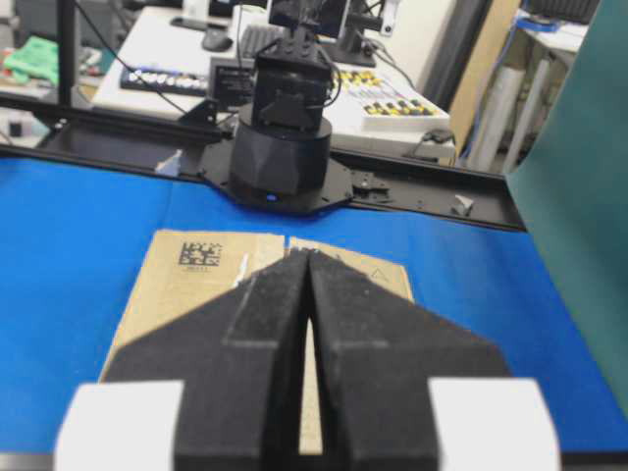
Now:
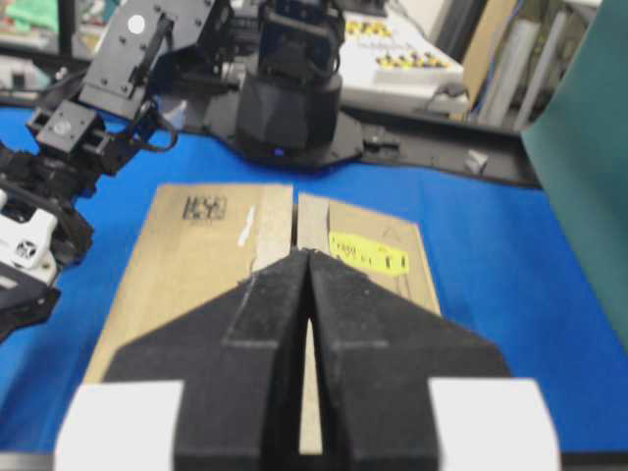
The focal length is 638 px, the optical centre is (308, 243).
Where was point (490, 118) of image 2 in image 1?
[477, 162]
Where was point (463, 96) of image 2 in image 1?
[450, 142]
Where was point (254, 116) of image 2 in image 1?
[247, 163]
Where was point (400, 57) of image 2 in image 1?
[388, 105]
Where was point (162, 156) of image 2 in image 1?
[158, 203]
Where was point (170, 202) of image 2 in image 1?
[166, 248]
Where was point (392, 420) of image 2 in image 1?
on the gripper
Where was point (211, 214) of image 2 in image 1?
[206, 260]
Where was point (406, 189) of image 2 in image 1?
[395, 233]
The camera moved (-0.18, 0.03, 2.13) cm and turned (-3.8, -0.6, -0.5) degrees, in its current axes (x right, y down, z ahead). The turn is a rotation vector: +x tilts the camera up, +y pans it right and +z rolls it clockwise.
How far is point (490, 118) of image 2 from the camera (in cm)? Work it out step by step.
Match in image 1: (477, 162)
Lens distortion: small
With the camera's turn undone = (477, 162) rotated by (3.8, 0.6, 0.5) degrees = (487, 120)
Parallax in x = 487 - 490 = -3 px, too small to triangulate
Estimated depth ≈ 303.0 cm
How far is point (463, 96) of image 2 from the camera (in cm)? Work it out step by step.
Match in image 1: (450, 142)
Lens distortion: small
With the camera's turn undone = (450, 142) rotated by (3.8, 0.6, 0.5) degrees = (460, 99)
Parallax in x = 460 - 463 = -3 px, too small to triangulate
Estimated depth ≈ 125.2 cm
